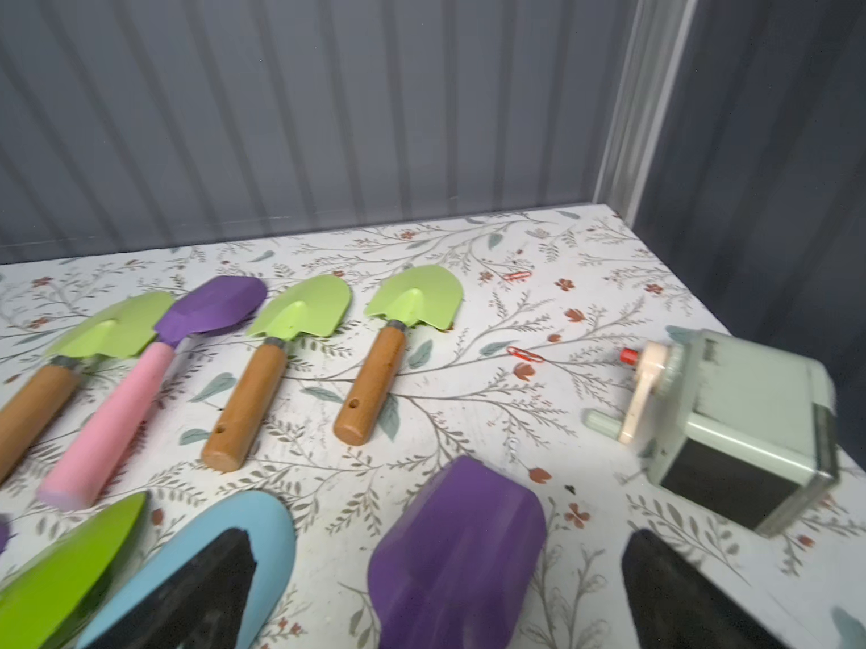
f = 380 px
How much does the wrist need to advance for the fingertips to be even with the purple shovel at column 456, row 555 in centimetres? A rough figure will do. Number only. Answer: 5
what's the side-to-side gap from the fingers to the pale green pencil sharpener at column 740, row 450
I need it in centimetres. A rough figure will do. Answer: 13 to the right
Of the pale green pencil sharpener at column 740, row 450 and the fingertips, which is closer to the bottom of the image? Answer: the fingertips
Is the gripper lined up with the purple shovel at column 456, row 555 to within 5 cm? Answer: no
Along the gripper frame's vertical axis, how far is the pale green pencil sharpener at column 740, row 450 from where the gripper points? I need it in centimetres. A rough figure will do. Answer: 3 down
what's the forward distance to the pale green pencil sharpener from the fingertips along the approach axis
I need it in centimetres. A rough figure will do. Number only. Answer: 7
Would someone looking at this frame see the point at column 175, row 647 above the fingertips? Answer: no
